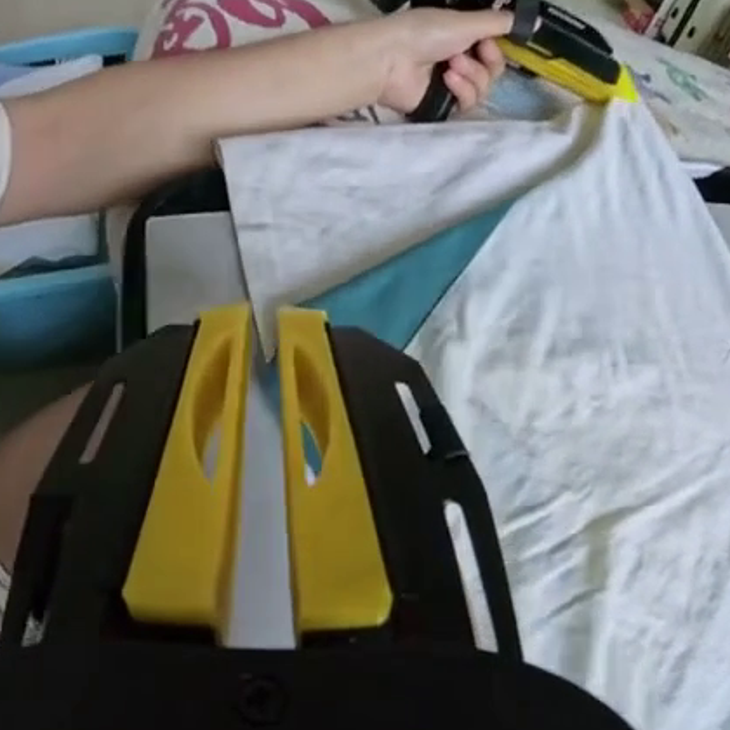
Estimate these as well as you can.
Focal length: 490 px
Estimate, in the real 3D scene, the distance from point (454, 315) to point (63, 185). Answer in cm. They're about 27.5 cm apart.
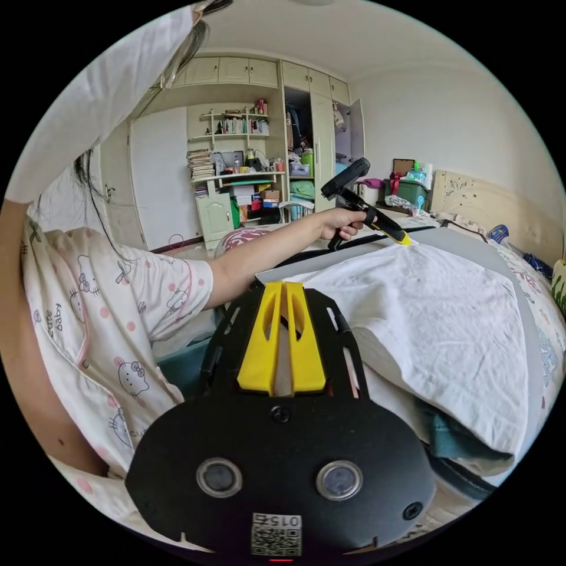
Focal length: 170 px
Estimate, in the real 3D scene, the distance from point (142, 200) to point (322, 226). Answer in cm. They're about 331.9 cm apart.
